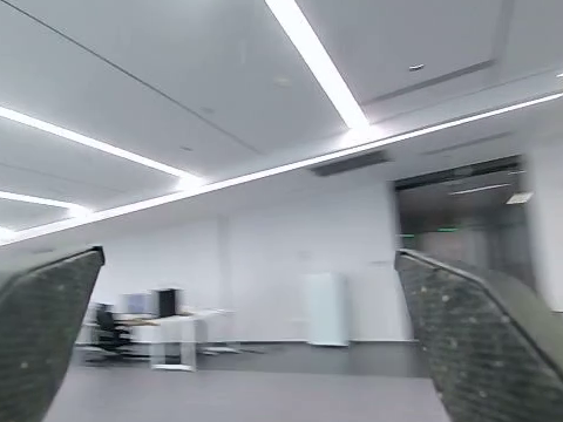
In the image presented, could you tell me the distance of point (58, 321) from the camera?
0.221ft

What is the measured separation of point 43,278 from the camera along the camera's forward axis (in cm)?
6.2

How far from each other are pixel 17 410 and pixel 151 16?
2.224 meters

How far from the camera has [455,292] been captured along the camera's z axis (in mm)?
71

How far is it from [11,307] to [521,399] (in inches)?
3.21

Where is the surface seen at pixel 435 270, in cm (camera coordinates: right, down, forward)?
(3.3, 1.3, 7.9)

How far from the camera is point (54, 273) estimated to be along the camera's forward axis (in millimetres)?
65

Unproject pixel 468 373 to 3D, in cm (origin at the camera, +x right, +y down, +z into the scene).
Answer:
(3.4, 2.9, 6.5)

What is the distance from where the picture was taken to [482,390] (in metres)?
0.062

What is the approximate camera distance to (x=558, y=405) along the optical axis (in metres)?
0.050

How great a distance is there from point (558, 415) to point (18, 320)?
8.3 cm

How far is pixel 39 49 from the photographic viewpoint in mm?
1963

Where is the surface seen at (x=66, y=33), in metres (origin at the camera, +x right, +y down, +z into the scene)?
(-1.161, -0.957, 1.895)

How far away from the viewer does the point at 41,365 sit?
0.063 m

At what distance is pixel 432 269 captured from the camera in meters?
0.080
